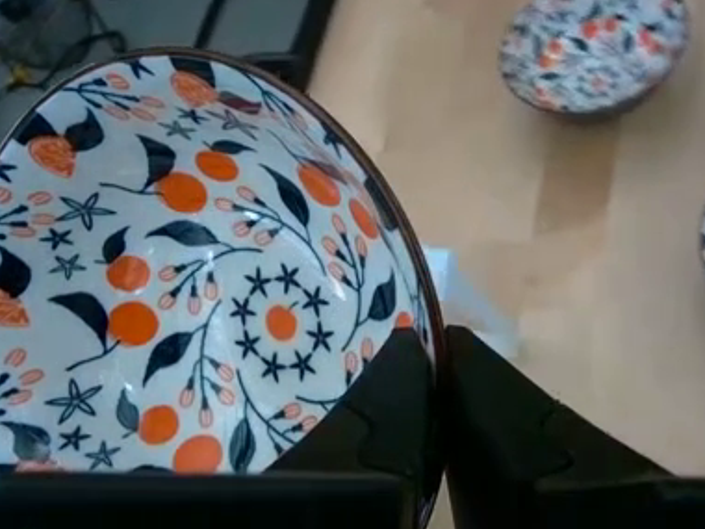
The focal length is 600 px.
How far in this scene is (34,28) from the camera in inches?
88.63

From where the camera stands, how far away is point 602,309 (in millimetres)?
384

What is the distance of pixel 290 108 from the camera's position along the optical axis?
0.366 feet

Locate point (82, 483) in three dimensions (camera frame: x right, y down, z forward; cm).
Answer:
(-1.6, 1.3, 3.7)

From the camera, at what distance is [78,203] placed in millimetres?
152

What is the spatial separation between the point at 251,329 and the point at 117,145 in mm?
55

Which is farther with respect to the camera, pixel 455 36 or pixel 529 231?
pixel 455 36

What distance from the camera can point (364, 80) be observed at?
55.9cm

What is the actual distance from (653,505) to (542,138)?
1.471 feet

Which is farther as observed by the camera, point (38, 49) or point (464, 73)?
point (38, 49)

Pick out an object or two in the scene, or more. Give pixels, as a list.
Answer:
- floral bowl (407,309)

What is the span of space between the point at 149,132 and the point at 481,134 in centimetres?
37.7

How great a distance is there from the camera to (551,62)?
1.475ft

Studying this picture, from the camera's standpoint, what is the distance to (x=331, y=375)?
14.5cm

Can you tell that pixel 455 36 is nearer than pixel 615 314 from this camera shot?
No

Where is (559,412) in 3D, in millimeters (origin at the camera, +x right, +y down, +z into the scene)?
(25, 18, 72)

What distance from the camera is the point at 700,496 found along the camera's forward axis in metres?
0.034

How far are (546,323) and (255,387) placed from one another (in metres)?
0.287
